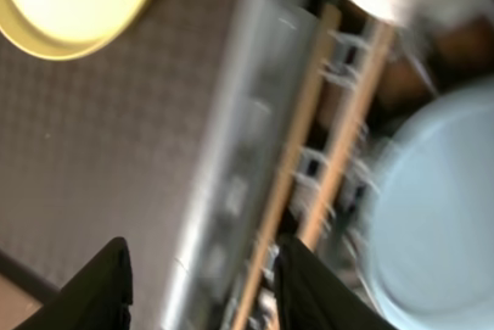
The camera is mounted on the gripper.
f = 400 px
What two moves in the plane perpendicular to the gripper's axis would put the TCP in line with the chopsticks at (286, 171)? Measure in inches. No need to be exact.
Right: 2 inches, down: 2 inches
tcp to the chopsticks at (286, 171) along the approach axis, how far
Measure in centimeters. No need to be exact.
Approximately 13 centimeters
